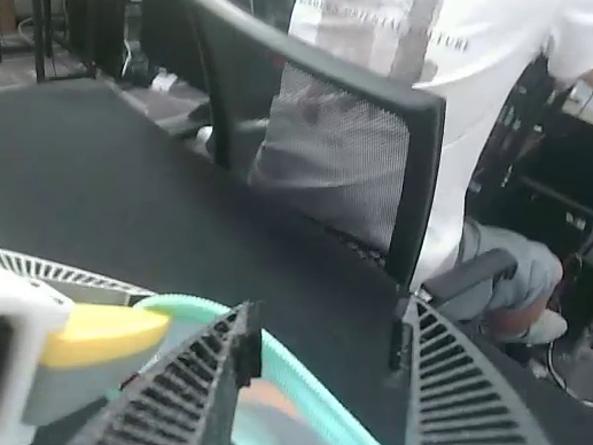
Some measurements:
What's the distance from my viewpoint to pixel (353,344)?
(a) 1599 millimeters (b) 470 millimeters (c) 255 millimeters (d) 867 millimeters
(b)
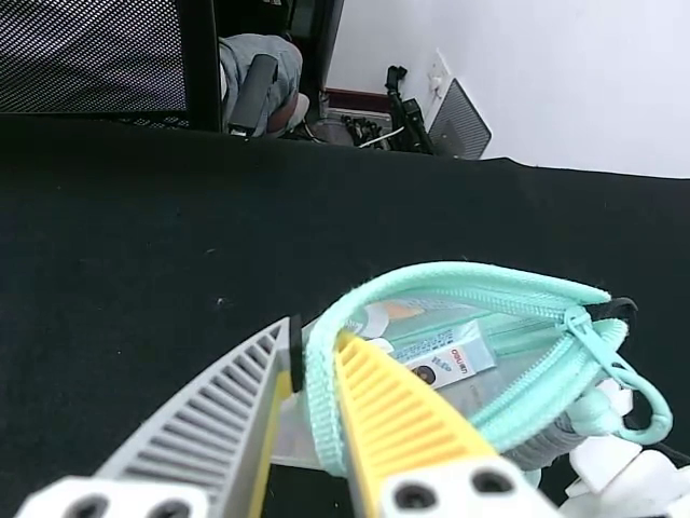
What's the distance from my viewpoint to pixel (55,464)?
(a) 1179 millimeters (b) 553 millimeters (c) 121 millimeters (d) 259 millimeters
(d)
